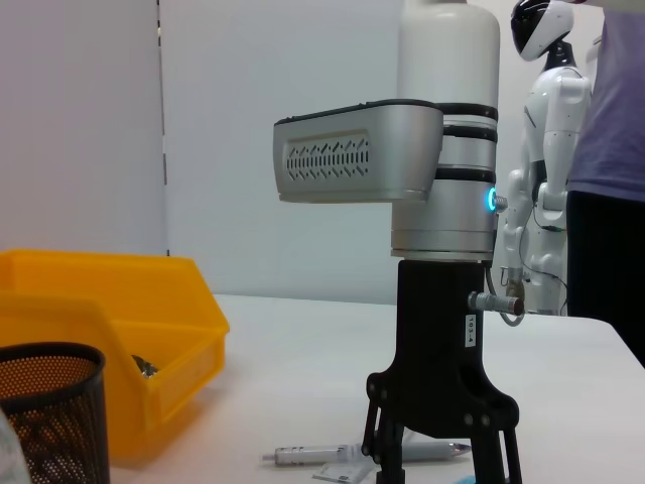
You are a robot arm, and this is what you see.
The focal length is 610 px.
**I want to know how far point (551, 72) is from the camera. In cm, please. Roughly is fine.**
About 190 centimeters

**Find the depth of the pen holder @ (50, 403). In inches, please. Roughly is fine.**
About 12 inches

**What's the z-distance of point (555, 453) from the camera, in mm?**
About 444 millimeters

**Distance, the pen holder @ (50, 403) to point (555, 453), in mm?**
About 340 millimeters

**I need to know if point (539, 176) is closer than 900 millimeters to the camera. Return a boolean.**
False

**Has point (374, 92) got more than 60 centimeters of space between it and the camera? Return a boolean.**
True

